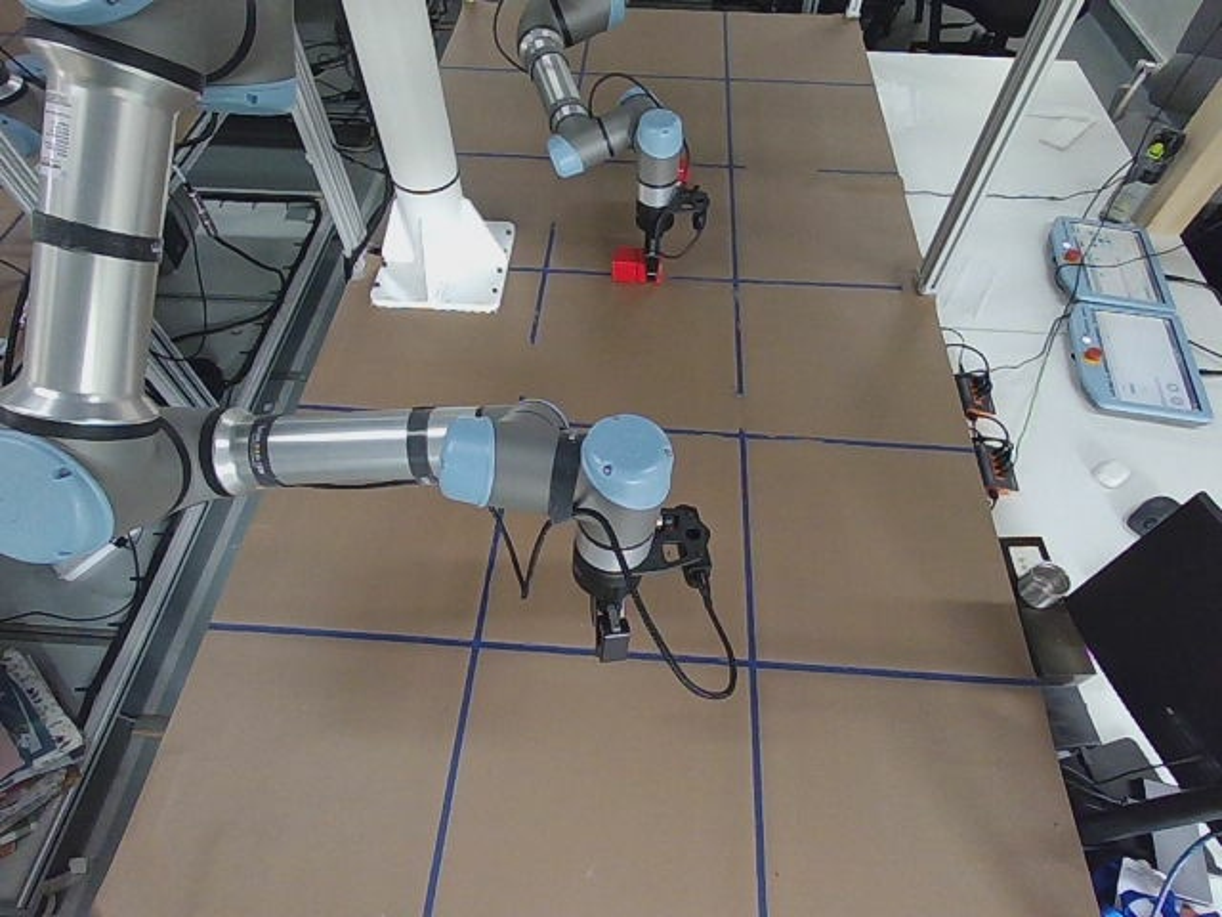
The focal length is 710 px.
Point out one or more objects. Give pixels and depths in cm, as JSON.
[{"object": "aluminium profile post", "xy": [1054, 29], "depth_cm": 101.5}, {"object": "black monitor", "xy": [1154, 614], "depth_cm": 85.5}, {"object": "metal cup", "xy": [1041, 585], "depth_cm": 108.7}]
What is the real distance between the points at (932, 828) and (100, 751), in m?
1.794
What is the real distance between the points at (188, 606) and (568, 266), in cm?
142.7
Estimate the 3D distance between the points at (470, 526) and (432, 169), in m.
0.632
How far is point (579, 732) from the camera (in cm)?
95.4
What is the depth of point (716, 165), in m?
1.701
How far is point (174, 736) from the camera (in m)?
0.951
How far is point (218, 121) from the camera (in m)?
1.925
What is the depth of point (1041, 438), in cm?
136.1
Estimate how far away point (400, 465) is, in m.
0.719
